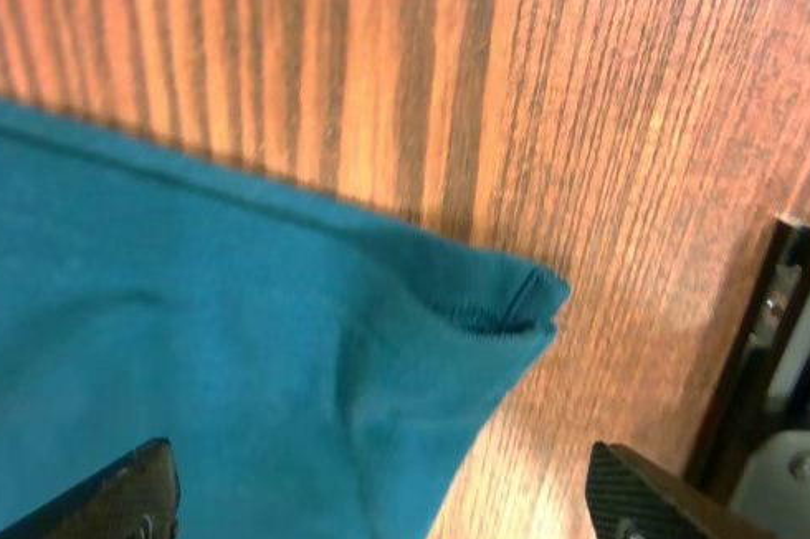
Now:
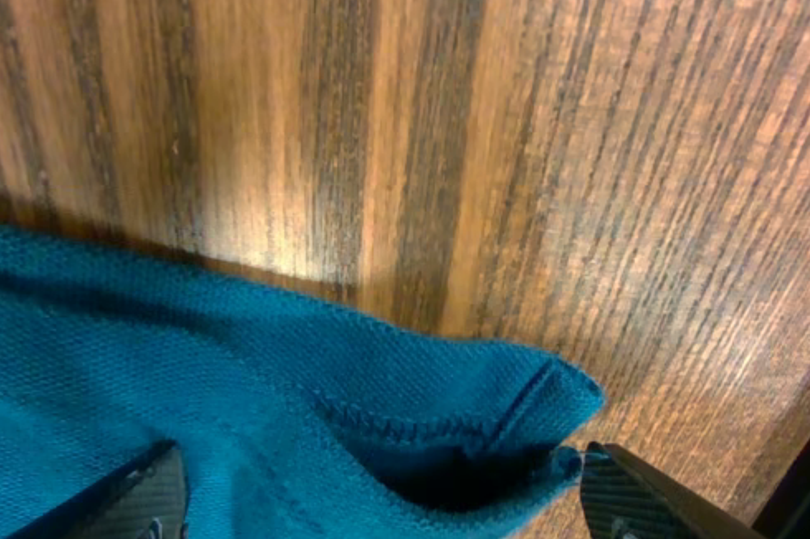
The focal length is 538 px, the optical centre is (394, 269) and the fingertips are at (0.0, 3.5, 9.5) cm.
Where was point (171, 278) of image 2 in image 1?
[322, 205]
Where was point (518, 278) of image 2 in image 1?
[514, 212]
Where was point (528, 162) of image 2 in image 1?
[516, 141]
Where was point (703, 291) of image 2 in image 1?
[633, 225]
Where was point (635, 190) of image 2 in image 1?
[580, 158]
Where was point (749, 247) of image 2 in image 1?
[658, 195]
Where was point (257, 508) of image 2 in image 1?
[358, 349]
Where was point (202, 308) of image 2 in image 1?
[338, 223]
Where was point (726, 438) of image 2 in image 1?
[669, 339]
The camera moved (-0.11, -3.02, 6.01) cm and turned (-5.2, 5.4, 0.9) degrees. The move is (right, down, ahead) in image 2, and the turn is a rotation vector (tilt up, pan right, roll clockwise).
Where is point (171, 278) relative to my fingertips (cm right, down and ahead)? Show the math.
Same point in image 1: (322, 205)
Lens distortion: small
Without the rotation = (322, 205) rotated by (5.2, -5.4, -0.9) degrees = (267, 155)
Parallax in y = 155 - 278 = -123 px
Pixels from centre = 155 - 269 = -114 px
Depth = (focal length * move down - pixels from centre * move ahead) / parallax = (538 * (-3.02) - (-114) * 6.01) / (-123) = (-1624.76 - (-685.14)) / (-123) = -939.62 / (-123) = 7.6 cm
Right of the camera = (x - centre x) * depth / focal length = (171 - 394) * 7.6 / 538 = -3.2 cm
Down from the camera = (y - centre y) * depth / focal length = (278 - 269) * 7.6 / 538 = 0.1 cm
From the fingertips = (right, down, depth) - fingertips = (-3.2, 0.1, 7.6) - (0.0, 3.5, 9.5) = (-3.2, -3.4, -1.9) cm
Between the fingers? no
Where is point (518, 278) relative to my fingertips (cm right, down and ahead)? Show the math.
Same point in image 1: (514, 212)
Lens distortion: small
Without the rotation = (514, 212) rotated by (5.2, -5.4, -0.9) degrees = (462, 162)
Parallax in y = 162 - 278 = -116 px
Pixels from centre = 162 - 269 = -107 px
Depth = (focal length * move down - pixels from centre * move ahead) / parallax = (538 * (-3.02) - (-107) * 6.01) / (-116) = (-1624.76 - (-643.07)) / (-116) = -981.69 / (-116) = 8.5 cm
Right of the camera = (x - centre x) * depth / focal length = (518 - 394) * 8.5 / 538 = 2.0 cm
Down from the camera = (y - centre y) * depth / focal length = (278 - 269) * 8.5 / 538 = 0.1 cm
From the fingertips = (right, down, depth) - fingertips = (2.0, 0.1, 8.5) - (0.0, 3.5, 9.5) = (2.0, -3.4, -1.0) cm
Between the fingers? no
